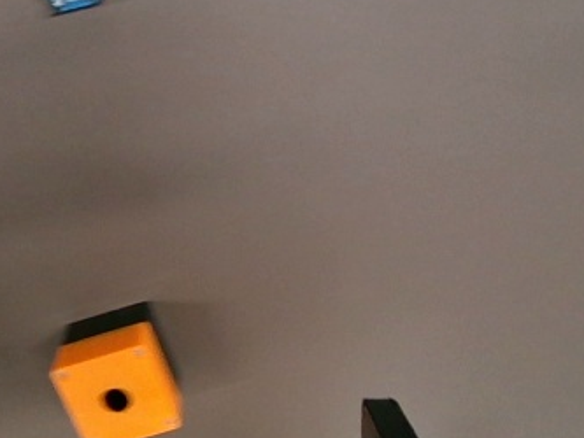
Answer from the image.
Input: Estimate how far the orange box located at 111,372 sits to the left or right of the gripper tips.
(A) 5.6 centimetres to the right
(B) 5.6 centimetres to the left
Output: B
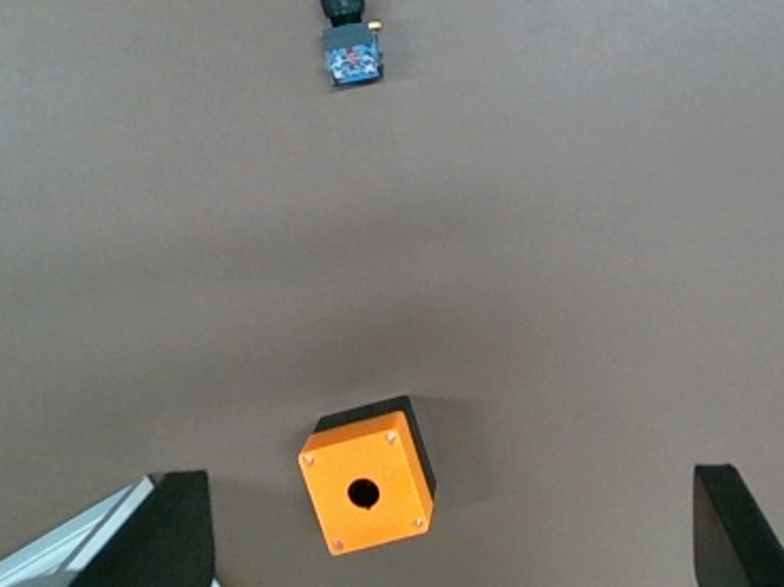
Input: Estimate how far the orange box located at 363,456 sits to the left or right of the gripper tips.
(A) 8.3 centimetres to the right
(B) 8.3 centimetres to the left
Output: B
